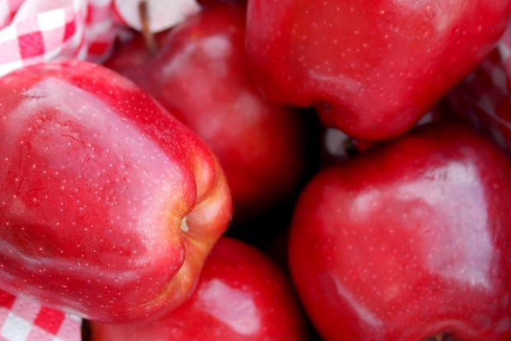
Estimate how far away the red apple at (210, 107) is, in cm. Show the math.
Opposite edges: (135, 37), (276, 203)
Real span ≈ 7.1 cm
Apparent span = √((276 - 135)² + (203 - 37)²) = 218 px
Focal length ≈ 1290 px
Distance = focal length · real span / apparent span = 1290 · 7.1 / 218 = 42.0 cm
